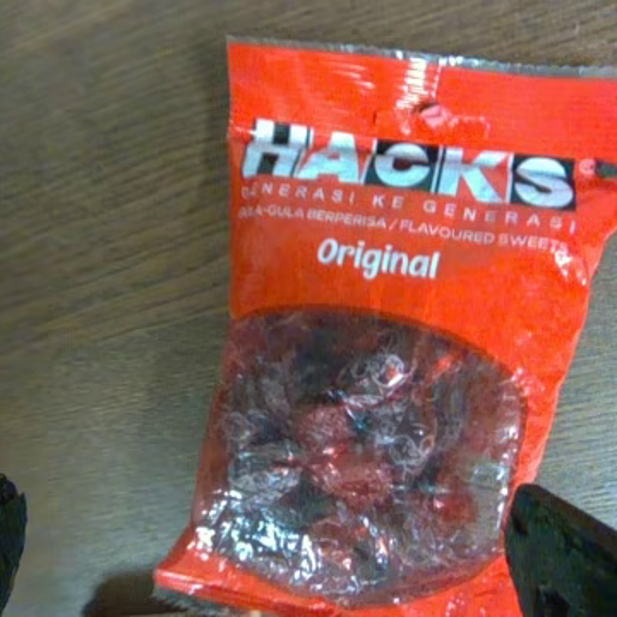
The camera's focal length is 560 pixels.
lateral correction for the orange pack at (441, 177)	Right.
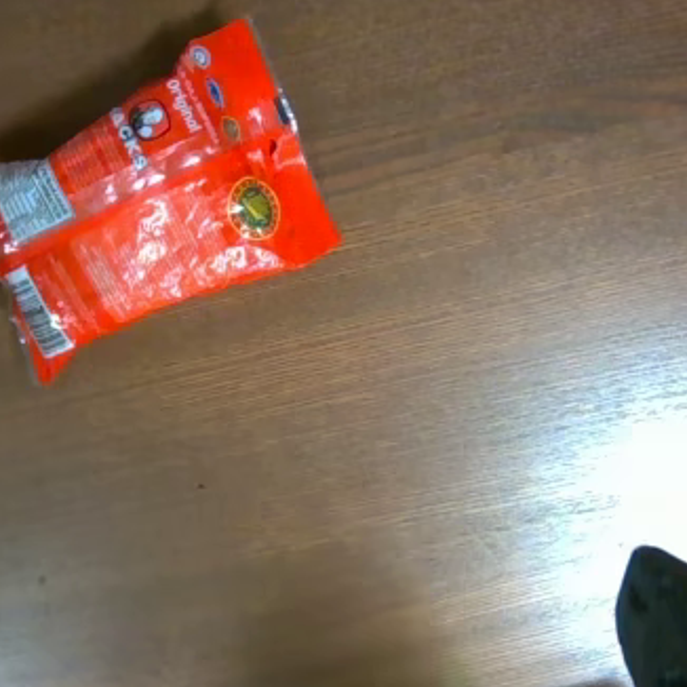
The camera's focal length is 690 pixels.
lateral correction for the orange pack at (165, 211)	Left.
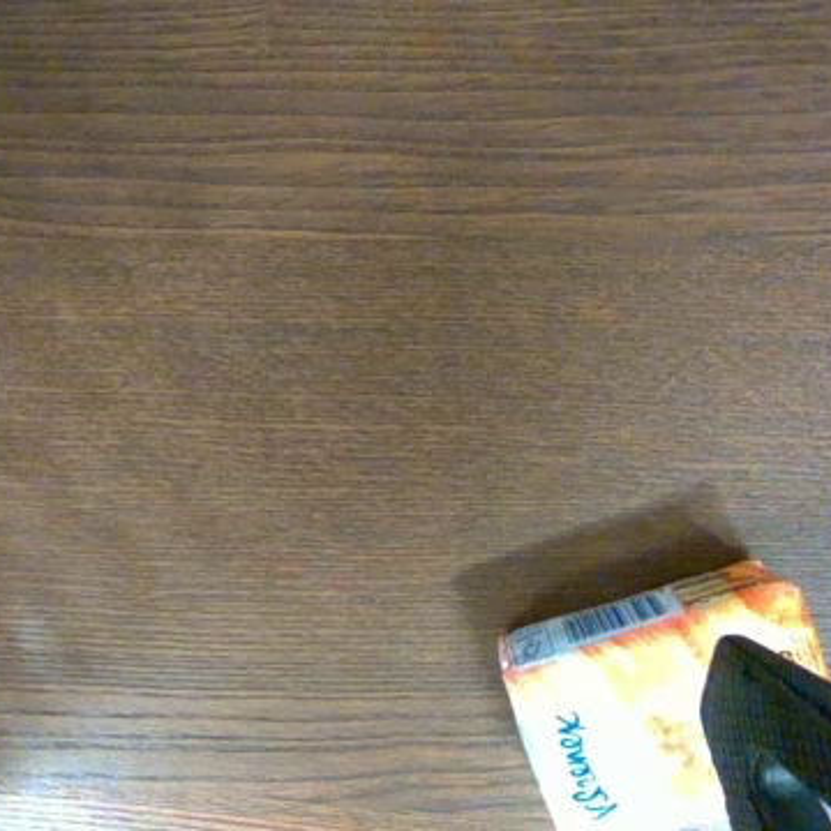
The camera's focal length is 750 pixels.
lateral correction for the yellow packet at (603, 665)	Right.
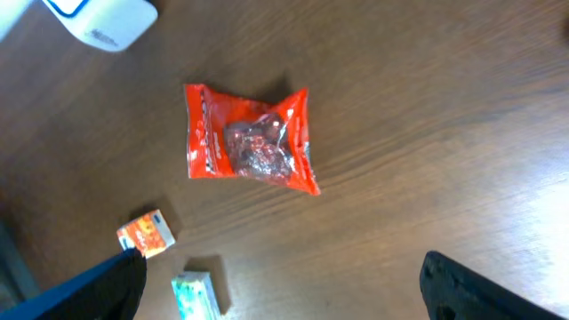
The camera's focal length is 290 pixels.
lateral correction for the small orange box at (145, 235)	Left.
